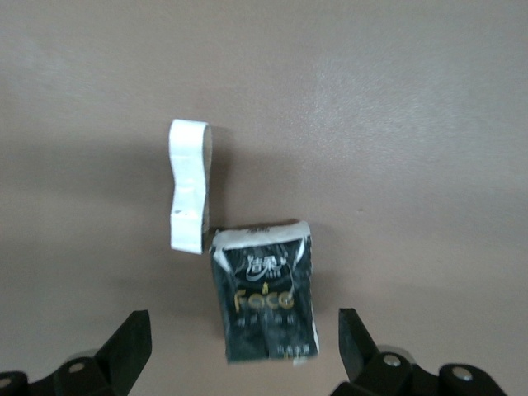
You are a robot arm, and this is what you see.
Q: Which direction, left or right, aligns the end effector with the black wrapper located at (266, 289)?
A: right
